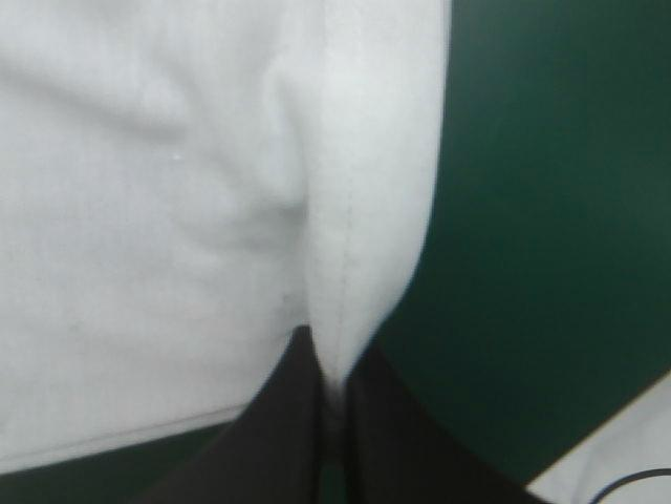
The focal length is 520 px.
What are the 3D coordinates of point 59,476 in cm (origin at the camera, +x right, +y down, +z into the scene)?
(-6.6, 6.1, 12.7)

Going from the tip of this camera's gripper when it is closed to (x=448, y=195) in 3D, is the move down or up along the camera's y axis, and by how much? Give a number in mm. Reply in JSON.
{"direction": "up", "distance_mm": 38}

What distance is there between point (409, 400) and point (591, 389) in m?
0.07

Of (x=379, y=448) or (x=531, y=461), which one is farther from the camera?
(x=531, y=461)

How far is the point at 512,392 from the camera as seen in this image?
0.13m

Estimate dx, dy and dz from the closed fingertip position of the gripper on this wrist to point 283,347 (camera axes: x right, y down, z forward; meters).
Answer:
(-0.013, -0.002, 0.005)

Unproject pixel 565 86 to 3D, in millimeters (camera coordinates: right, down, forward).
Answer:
(45, -27, 101)

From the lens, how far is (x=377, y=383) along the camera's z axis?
89 millimetres

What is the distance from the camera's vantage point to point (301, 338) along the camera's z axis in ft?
0.35

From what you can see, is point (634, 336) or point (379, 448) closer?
point (379, 448)

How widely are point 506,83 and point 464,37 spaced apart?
1.2 cm

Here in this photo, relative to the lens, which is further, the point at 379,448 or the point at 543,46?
the point at 543,46

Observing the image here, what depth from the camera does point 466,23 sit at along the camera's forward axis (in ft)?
0.32

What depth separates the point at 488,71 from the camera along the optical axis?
0.324ft

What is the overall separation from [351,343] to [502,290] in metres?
0.04

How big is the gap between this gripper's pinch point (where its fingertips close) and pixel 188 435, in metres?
0.04

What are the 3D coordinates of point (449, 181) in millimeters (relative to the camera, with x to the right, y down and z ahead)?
(24, -9, 107)

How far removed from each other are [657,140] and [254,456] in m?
0.10

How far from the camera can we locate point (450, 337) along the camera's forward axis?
0.393ft

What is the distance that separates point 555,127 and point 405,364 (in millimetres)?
61

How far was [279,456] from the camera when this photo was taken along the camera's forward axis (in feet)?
0.23

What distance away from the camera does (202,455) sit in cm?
6.9

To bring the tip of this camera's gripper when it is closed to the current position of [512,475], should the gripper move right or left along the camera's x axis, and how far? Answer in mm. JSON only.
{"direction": "right", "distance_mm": 44}

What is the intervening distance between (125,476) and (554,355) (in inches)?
4.26

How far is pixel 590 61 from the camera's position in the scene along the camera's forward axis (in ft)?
0.33
